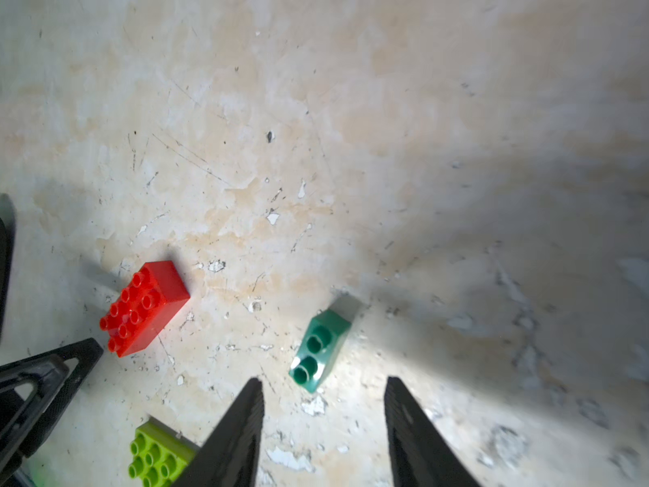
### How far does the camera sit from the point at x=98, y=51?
Approx. 0.230 m.

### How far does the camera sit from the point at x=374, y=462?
Approx. 0.139 m.

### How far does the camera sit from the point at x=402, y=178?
Approx. 0.133 m.

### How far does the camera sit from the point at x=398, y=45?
Approx. 0.133 m.

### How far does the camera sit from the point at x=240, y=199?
Approx. 0.170 m.

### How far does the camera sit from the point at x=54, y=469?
Approx. 0.257 m.

